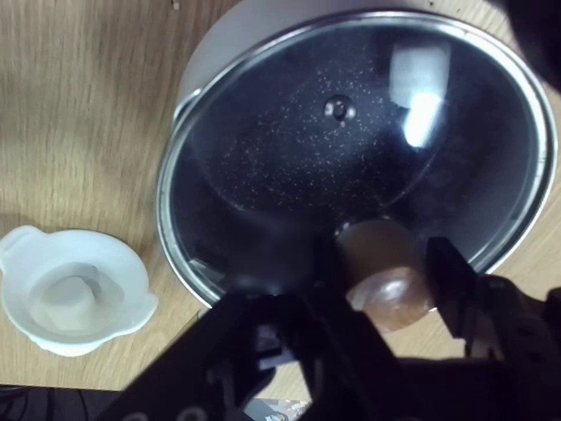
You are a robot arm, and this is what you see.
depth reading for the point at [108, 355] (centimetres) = 36.3
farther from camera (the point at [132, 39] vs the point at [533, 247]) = point at [533, 247]
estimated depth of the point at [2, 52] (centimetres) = 20.7
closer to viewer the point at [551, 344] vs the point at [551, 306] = point at [551, 344]
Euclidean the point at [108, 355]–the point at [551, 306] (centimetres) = 34.2
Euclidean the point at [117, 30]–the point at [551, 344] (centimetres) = 21.0
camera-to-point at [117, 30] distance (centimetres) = 20.5
